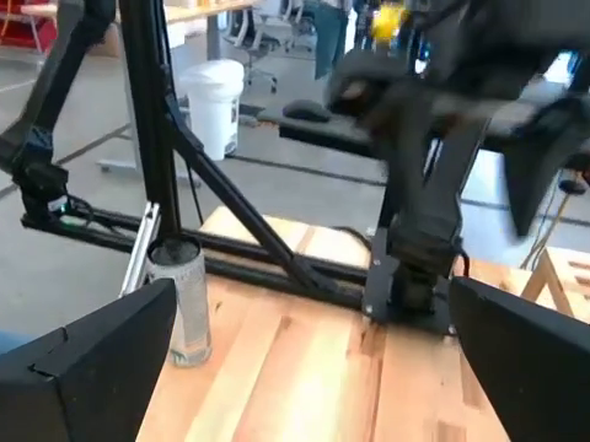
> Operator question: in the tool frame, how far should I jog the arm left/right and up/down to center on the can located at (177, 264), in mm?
Left by 111 mm, then down by 118 mm
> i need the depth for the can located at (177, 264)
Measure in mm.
387 mm
